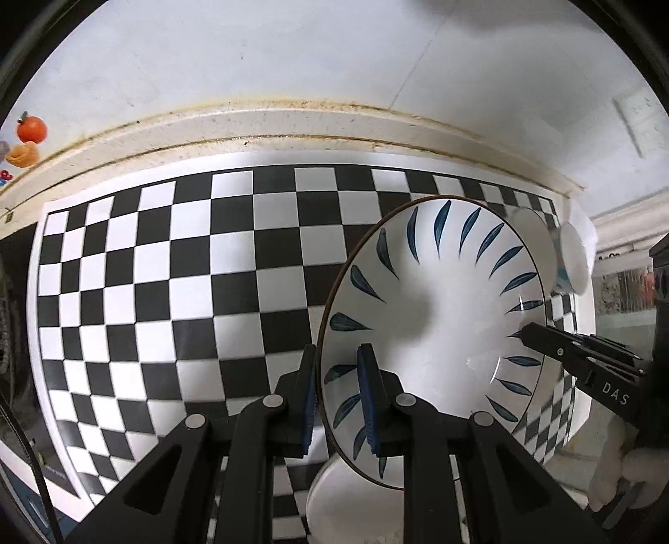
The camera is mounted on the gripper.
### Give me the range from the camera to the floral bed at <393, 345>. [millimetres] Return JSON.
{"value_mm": null}

